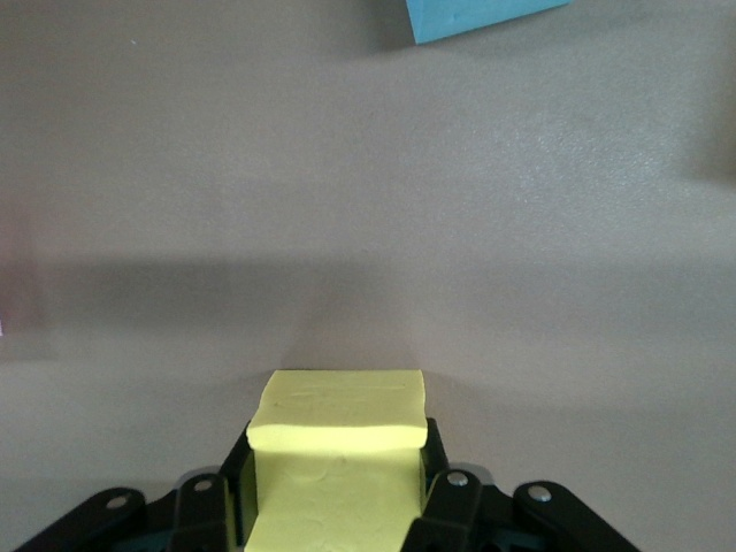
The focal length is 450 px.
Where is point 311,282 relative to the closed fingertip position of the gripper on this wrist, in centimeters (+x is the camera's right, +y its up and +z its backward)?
(-1.4, 5.8, -2.3)

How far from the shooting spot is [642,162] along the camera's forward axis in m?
0.17

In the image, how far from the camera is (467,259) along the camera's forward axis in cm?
18.2

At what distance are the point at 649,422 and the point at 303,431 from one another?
0.483 ft

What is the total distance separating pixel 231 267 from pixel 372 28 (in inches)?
4.39

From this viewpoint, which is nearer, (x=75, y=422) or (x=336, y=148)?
(x=336, y=148)

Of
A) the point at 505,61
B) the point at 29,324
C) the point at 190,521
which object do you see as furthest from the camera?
the point at 29,324

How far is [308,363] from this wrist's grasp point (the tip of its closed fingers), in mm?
39

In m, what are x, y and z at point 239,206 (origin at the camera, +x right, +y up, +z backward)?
(-0.054, 0.030, -0.184)

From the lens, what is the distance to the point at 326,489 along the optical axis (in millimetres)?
132

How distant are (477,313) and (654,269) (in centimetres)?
7.3

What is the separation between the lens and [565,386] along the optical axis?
18.5 centimetres

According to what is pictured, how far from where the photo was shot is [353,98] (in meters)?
0.18

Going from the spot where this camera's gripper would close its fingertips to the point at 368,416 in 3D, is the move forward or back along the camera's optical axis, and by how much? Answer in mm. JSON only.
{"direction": "back", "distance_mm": 25}

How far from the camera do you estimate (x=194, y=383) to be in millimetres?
195

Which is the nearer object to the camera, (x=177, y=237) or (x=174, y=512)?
(x=174, y=512)

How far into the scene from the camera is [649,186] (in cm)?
17.5

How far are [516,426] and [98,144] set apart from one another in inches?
8.37

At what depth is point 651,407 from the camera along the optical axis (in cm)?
18.4

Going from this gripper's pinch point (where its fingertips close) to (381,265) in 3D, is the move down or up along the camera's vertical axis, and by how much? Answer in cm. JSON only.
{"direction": "up", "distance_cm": 6.5}

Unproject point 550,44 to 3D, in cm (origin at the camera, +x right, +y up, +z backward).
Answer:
(7.0, 9.1, -17.1)

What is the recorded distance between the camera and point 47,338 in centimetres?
19.6

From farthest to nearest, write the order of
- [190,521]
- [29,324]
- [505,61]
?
[29,324] > [505,61] > [190,521]

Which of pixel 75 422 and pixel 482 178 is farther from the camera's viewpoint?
pixel 75 422

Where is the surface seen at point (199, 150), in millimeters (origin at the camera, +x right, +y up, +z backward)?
(-70, 53, -182)

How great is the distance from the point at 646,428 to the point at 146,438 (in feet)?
0.71

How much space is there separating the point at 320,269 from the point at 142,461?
0.397 feet
